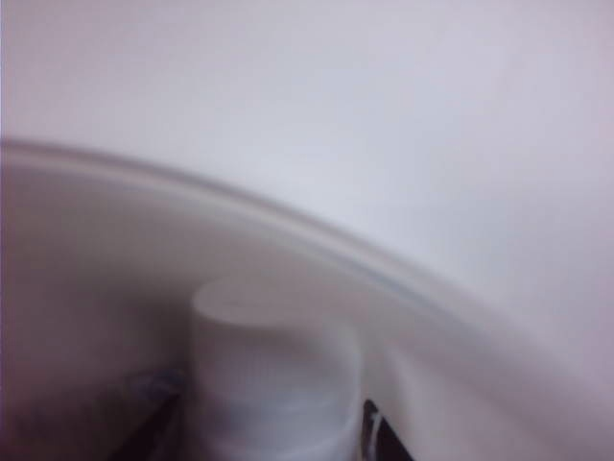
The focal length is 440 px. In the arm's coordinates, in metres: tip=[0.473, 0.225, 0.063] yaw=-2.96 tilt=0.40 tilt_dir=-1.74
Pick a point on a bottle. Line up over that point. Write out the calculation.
Bottle: at (274, 354)
Spot straight below the gripper: (270, 380)
Error right in the picture ~ 0.001 m
Error up in the picture ~ 0.005 m
Picture right, in the arm's axes = (cos(yaw), sin(yaw)) = (cos(-2.96), sin(-2.96)) = (-0.984, -0.181)
Picture up, in the arm's axes = (-sin(yaw), cos(yaw)) = (0.181, -0.984)
Move = error right * picture right + error up * picture up = 0.001 * (-0.984, -0.181) + 0.005 * (0.181, -0.984) = (0.000, -0.005) m
Goal = tip + move = (0.473, 0.225) + (0.000, -0.005) = (0.473, 0.220) m
Length of the move = sqrt(0.000**2 + (-0.005)**2) = 0.005 m
Already lined up (within 0.02 m)? 0.005 < 0.02, so yes
